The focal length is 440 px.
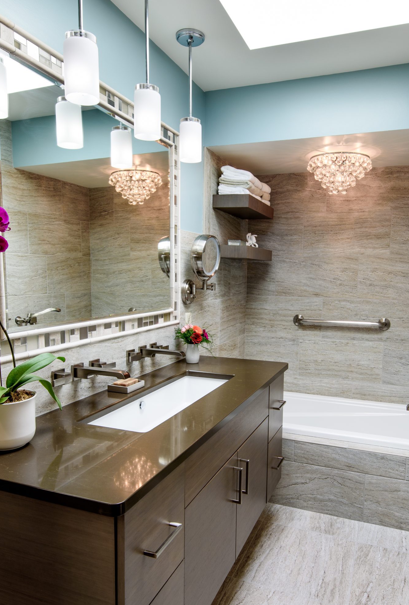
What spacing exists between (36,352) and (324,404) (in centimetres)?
241

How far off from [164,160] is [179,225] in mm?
335

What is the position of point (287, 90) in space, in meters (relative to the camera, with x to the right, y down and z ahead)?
(0.48, -1.20, 2.60)

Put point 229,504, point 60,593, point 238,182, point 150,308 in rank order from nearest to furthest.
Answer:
point 60,593
point 229,504
point 150,308
point 238,182

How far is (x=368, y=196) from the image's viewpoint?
325 centimetres

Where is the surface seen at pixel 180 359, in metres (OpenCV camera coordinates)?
(-0.13, 0.31, 2.37)

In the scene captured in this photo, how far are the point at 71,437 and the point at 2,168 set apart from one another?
0.81 m

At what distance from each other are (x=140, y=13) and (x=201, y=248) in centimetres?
109

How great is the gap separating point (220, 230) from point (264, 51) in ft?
3.61

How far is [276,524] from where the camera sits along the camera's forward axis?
7.55 feet

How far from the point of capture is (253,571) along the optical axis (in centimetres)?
193

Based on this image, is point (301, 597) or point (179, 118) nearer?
point (301, 597)

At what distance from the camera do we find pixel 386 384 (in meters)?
3.20

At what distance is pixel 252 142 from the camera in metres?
2.69

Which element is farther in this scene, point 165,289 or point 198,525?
point 165,289

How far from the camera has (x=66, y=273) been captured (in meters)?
1.63

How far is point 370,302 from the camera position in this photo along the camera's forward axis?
326 centimetres

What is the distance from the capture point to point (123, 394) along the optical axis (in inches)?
67.1

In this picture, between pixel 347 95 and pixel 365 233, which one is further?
pixel 365 233

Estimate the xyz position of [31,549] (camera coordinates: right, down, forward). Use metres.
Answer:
(-0.40, 0.57, 1.00)

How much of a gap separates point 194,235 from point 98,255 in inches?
37.4

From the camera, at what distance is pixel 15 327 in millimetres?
1402

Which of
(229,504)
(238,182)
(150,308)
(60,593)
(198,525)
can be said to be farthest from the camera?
(238,182)
